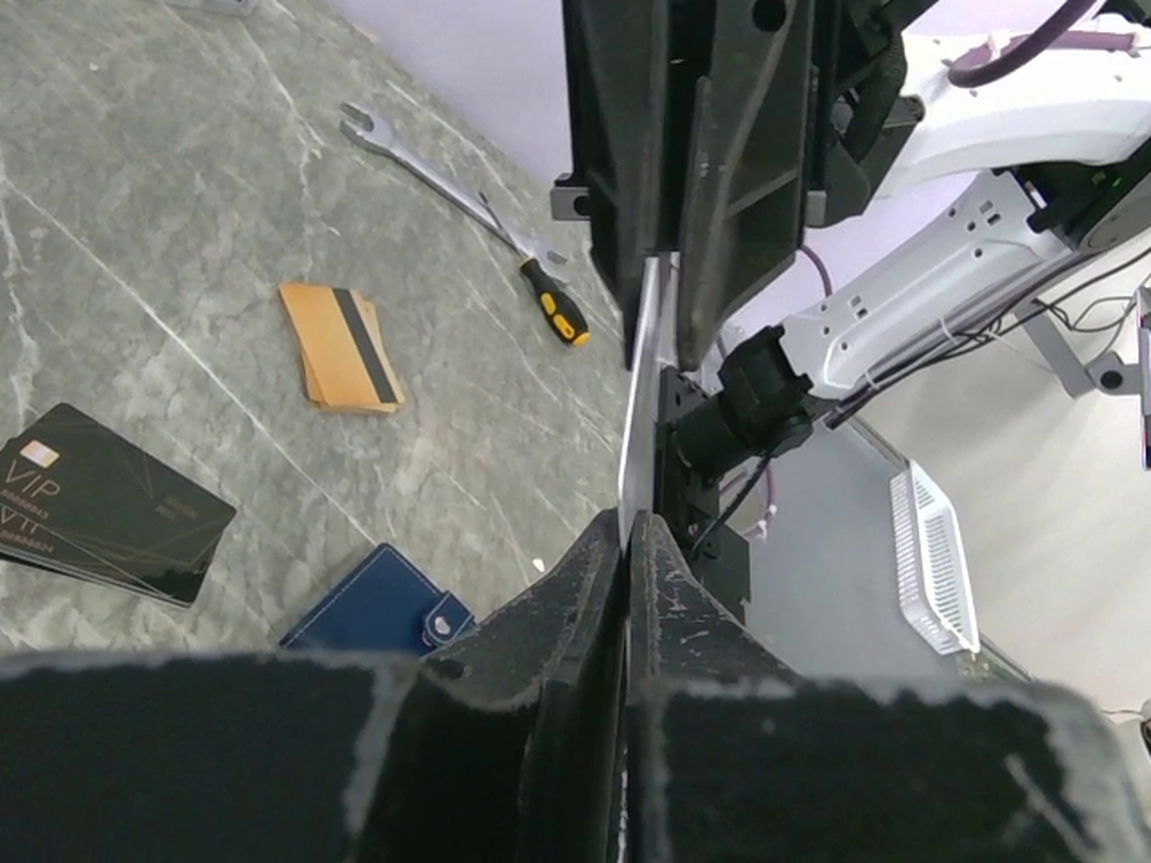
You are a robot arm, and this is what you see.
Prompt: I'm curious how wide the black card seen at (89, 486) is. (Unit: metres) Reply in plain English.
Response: 0.051 m, roughly.

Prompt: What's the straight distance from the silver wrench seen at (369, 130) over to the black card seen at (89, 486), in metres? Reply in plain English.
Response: Roughly 0.386 m in a straight line.

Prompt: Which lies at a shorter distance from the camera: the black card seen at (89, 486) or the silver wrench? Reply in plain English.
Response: The black card, by the look of it.

